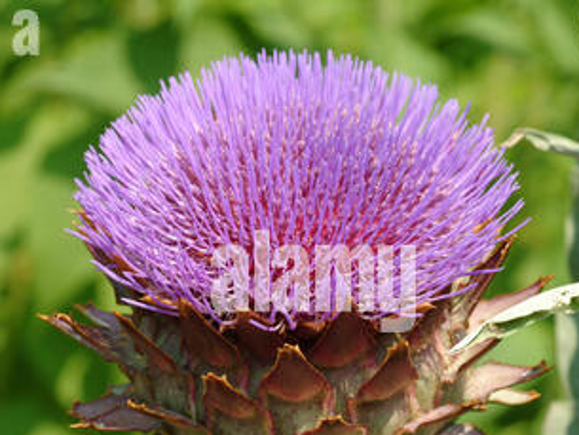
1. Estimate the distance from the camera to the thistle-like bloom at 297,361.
366 mm
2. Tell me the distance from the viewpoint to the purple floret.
385 mm
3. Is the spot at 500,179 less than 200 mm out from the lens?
nope
